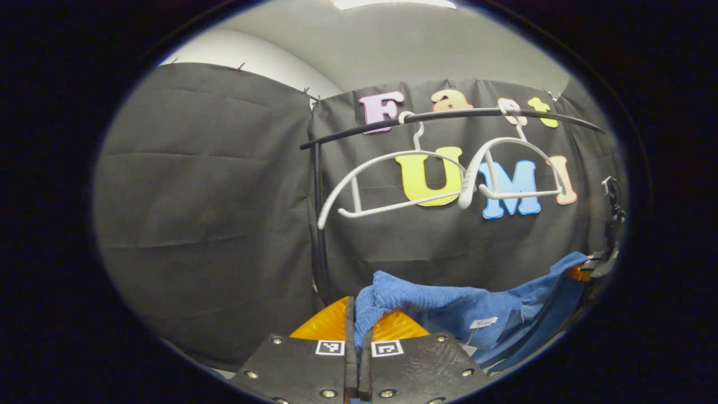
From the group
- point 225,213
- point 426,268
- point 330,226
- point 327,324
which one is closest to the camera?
point 327,324

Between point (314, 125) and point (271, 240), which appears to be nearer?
point (271, 240)

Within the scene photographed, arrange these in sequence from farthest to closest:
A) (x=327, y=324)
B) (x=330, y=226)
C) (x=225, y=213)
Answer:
(x=330, y=226), (x=225, y=213), (x=327, y=324)

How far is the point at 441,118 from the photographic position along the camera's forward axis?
0.274 m

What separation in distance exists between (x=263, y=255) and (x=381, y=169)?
73.7cm

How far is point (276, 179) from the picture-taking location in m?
0.830

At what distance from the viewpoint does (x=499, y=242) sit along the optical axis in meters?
0.583

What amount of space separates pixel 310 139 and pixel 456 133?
0.864 m

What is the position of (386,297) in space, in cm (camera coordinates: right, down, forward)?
(1.9, 7.2, 10.5)

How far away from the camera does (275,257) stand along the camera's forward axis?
76.4 cm

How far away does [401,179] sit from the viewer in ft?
2.742

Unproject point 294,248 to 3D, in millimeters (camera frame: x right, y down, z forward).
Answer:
(-331, 260, 857)

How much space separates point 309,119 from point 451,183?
1019 millimetres

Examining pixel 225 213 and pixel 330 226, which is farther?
pixel 330 226

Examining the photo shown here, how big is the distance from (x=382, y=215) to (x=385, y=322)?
0.759m

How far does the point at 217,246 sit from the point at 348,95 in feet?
4.207

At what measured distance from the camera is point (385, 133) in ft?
2.964

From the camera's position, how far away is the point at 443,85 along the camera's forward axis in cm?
81.4

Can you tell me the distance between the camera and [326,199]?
3.145ft

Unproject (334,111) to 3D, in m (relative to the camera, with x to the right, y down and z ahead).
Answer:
(-0.159, -0.700, 1.044)

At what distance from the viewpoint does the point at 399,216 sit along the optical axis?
0.806 metres

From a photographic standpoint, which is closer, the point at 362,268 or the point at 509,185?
the point at 509,185

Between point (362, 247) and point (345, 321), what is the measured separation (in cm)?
79.5
